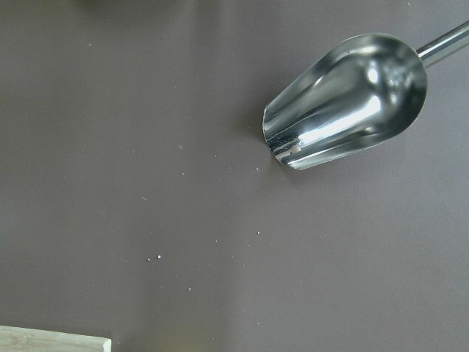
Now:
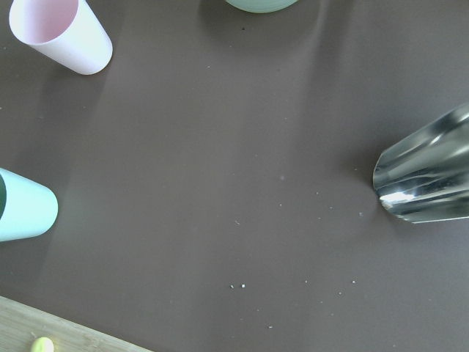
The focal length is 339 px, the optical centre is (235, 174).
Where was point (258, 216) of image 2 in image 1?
[163, 188]
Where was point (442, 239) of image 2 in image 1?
[332, 179]
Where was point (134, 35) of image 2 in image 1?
[5, 21]
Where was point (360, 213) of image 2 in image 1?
[257, 168]
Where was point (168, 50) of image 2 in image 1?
[44, 32]
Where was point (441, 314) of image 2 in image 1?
[338, 246]
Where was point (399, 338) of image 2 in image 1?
[305, 274]
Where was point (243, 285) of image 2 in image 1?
[159, 256]
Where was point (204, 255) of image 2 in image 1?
[117, 235]
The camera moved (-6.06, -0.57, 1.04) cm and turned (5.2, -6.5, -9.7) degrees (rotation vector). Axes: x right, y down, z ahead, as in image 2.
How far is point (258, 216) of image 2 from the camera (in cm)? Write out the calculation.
Match in image 1: (163, 188)
Lens distortion: small
Corrected for the turn = (163, 188) rotated by (-5.2, 6.5, 9.7) degrees = (198, 209)
Shift in x = 198 - 258 = -60 px
Pixels from centre = 198 - 235 = -37 px
Depth = (focal length * move right - pixels from centre * move ahead) / shift = (339 * (-6.06) - (-37) * 1.04) / (-60) = (-2054.34 - (-38.48)) / (-60) = -2015.86 / (-60) = 33.6 cm
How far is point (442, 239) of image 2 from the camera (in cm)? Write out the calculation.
Match in image 1: (332, 179)
Lens distortion: small
Corrected for the turn = (332, 179) rotated by (-5.2, 6.5, 9.7) degrees = (371, 231)
Shift in x = 371 - 442 = -71 px
Pixels from centre = 371 - 235 = 136 px
Depth = (focal length * move right - pixels from centre * move ahead) / shift = (339 * (-6.06) - 136 * 1.04) / (-71) = (-2054.34 - 141.44) / (-71) = -2195.78 / (-71) = 30.9 cm
